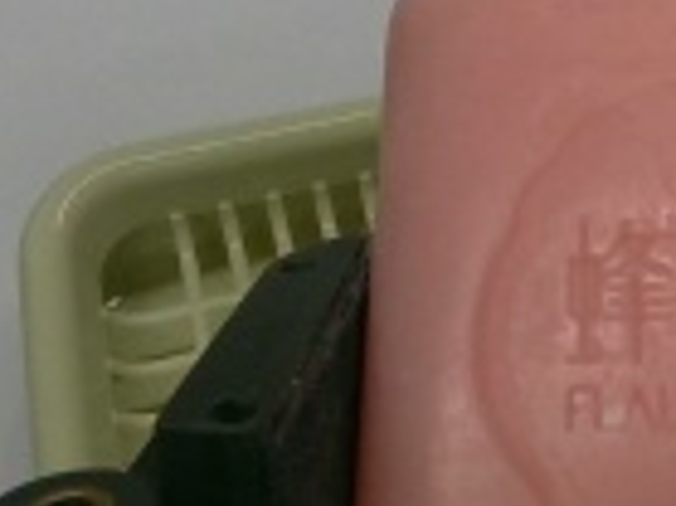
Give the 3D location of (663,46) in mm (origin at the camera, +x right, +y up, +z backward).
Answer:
(24, 15, -76)

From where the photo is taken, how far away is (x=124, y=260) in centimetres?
19.8

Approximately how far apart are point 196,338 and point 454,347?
4.90 inches

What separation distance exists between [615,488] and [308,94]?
0.18 meters

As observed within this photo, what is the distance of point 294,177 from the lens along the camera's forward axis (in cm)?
19.7

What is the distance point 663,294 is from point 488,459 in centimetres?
1.6

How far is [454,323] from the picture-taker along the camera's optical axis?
0.235 ft

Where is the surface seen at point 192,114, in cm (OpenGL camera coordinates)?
(-3.0, 3.0, -23.6)

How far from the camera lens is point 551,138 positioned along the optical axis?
75mm

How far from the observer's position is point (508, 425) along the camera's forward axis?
2.72 inches

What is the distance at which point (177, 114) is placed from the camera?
23.6 cm

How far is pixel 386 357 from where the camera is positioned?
7.5 cm

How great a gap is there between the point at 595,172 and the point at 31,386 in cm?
12.4

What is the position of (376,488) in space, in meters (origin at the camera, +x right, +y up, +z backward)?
(0.003, -0.016, -0.073)

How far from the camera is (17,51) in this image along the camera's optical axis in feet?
0.81

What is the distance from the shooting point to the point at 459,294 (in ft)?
0.24
